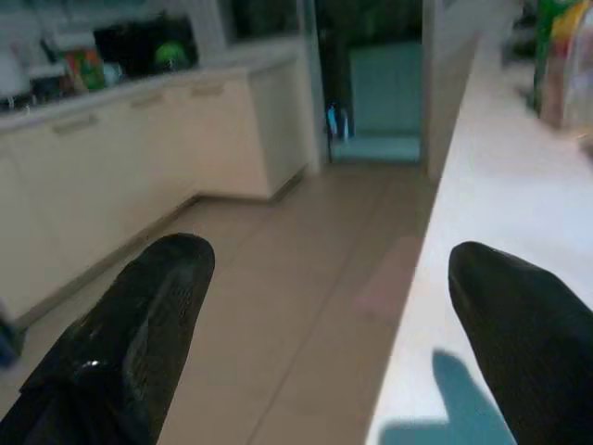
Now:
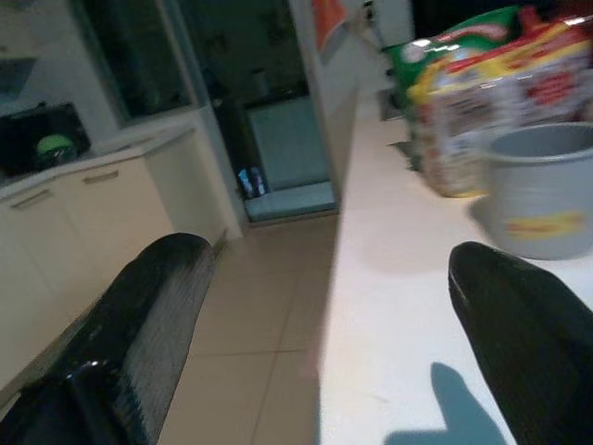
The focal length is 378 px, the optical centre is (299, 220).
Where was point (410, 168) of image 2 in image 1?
[526, 110]
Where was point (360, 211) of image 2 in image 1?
[469, 140]
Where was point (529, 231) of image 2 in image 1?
out of view
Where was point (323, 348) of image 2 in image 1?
[429, 222]
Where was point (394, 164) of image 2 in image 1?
[508, 107]
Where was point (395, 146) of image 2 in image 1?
[511, 92]
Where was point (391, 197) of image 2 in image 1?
[501, 133]
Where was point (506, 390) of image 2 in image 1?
on the gripper
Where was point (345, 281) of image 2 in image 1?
[450, 184]
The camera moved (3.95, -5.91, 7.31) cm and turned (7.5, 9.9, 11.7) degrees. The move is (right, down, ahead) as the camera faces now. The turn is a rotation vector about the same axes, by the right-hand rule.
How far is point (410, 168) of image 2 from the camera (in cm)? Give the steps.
Match in image 1: (526, 110)
Lens distortion: small
Without the rotation = (526, 110) rotated by (-7.5, -9.9, -11.7) degrees = (421, 136)
Disparity in y = 136 − 168 = -32 px
Pixels from centre = 136 − 220 = -84 px
Depth = (focal length × move down − pixels from centre × move ahead) ÷ disparity = (378 × (-5.91) − (-84) × 7.31) ÷ (-32) = (-2233.98 − (-614.04)) ÷ (-32) = -1619.94 ÷ (-32) = 50.6 cm
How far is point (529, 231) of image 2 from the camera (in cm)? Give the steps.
Match in image 1: out of view, so can't triangulate
Depth by eye ≈ 26.7 cm
